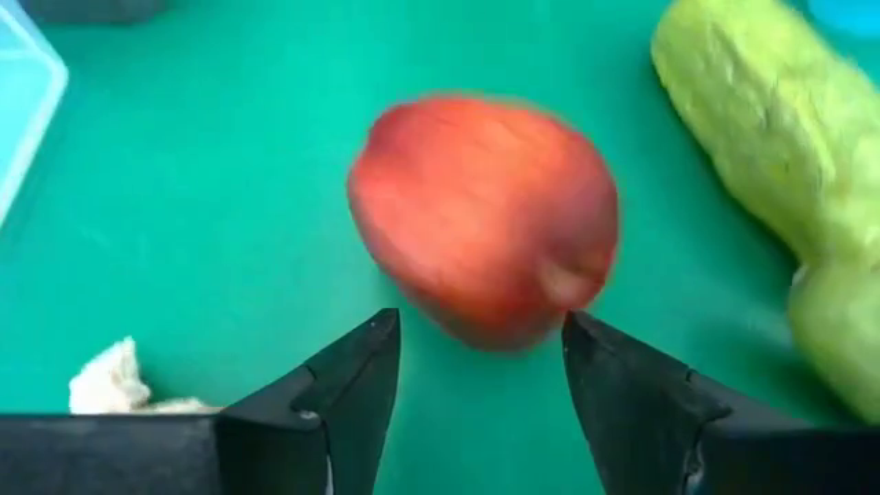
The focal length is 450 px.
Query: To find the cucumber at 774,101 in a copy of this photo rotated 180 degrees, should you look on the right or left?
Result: left
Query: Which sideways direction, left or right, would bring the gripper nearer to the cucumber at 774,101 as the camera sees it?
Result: right
